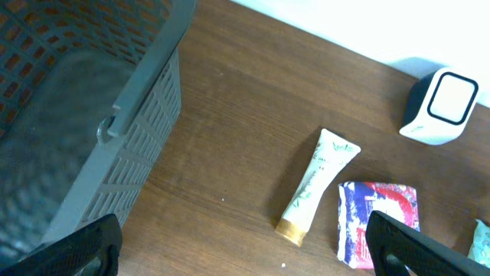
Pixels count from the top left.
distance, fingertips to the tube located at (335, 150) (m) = 0.40
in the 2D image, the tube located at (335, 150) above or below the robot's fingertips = above
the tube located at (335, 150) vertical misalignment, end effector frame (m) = down by 0.15
